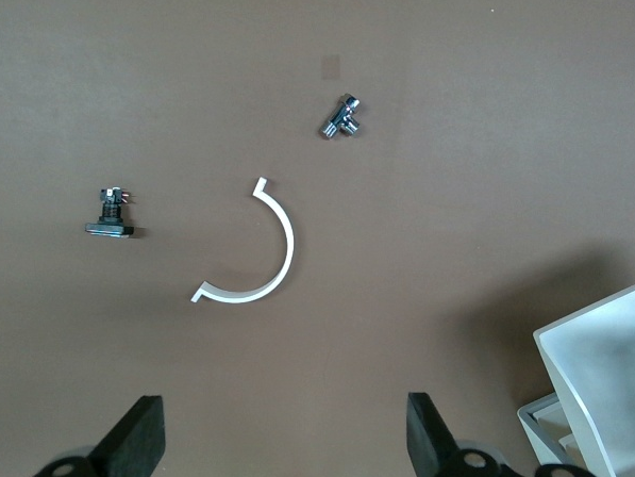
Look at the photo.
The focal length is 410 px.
Measured from the camera, the point at (124, 426) is 0.125 metres away.
The direct distance between the point at (124, 426) and the point at (194, 262) works out to 0.465 metres.
The 3D distance between the point at (496, 65) and the point at (113, 433) comes to 0.584 metres.
The distance between the lens and the point at (496, 65) is 0.539 metres.
Comparing the point at (194, 262) and the point at (113, 433), the smaller distance from the camera belongs to the point at (113, 433).
The z-distance from the camera to the point at (588, 46) is 0.538 metres.
The distance of the point at (262, 53) from the point at (156, 85) is about 0.143 metres.
The camera depth at the point at (262, 53) is 0.531 metres.
